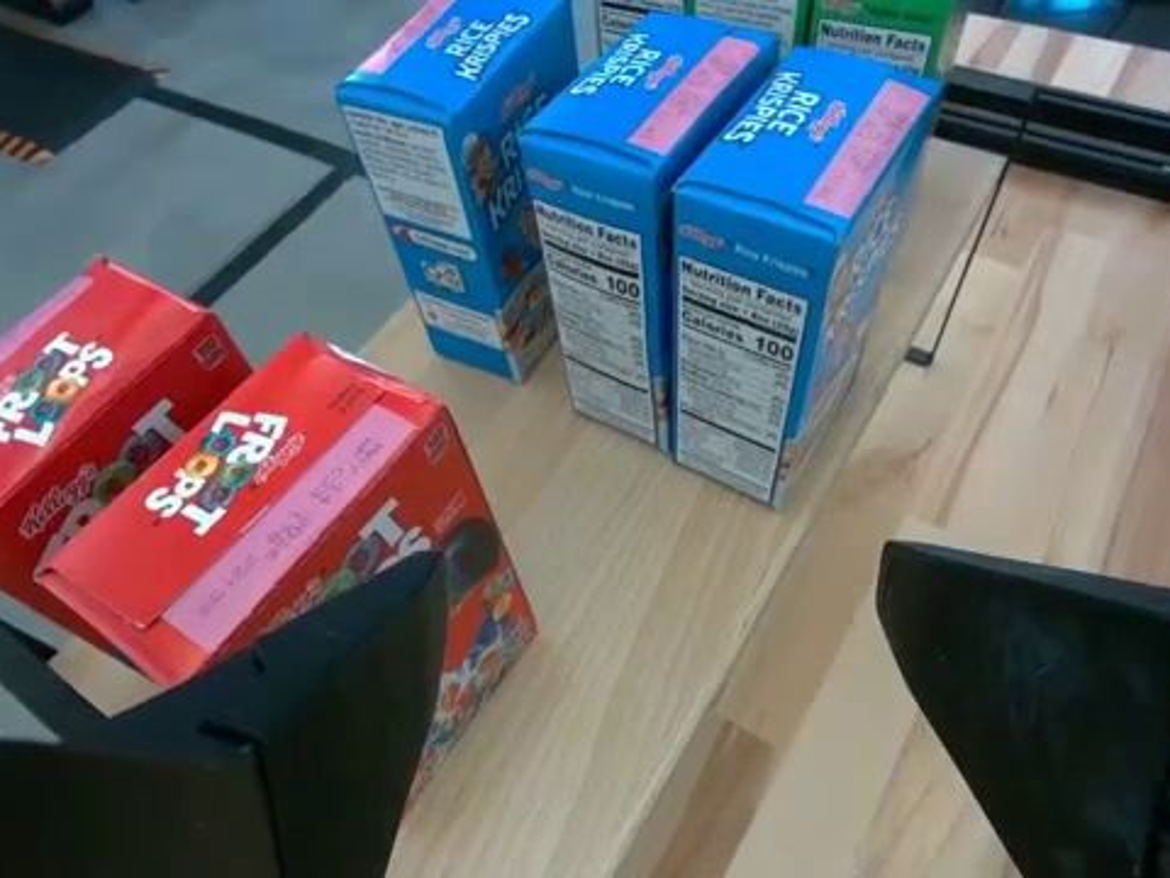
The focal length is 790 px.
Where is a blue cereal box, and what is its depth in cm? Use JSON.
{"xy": [793, 191], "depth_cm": 18.7}
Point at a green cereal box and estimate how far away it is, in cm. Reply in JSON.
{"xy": [876, 35], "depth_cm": 25.5}
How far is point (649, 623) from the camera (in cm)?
25.9
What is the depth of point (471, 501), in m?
0.189
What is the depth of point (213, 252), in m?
1.955
